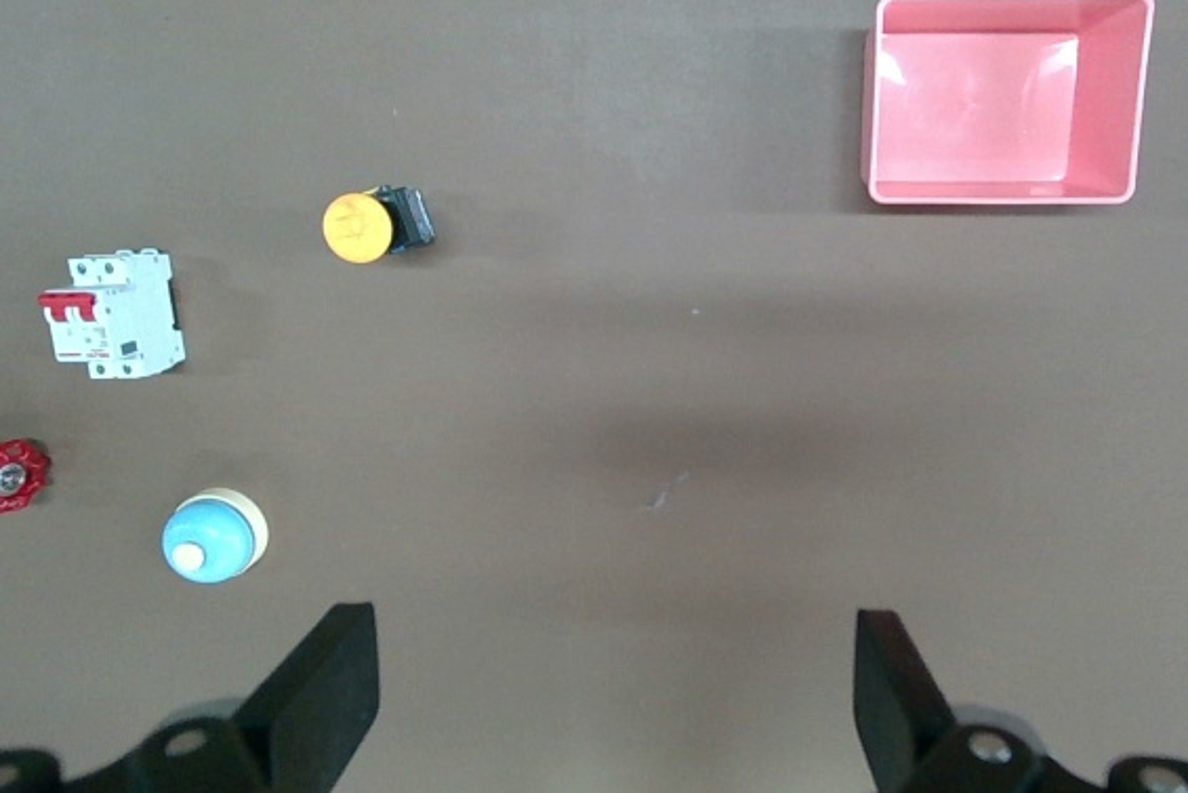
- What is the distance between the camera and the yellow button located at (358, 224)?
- Roughly 45.4 centimetres
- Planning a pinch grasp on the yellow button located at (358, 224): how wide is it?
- Roughly 3.7 centimetres
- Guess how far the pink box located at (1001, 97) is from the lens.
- Roughly 50.0 centimetres
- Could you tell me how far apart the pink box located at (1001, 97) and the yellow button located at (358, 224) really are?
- Roughly 39.0 centimetres
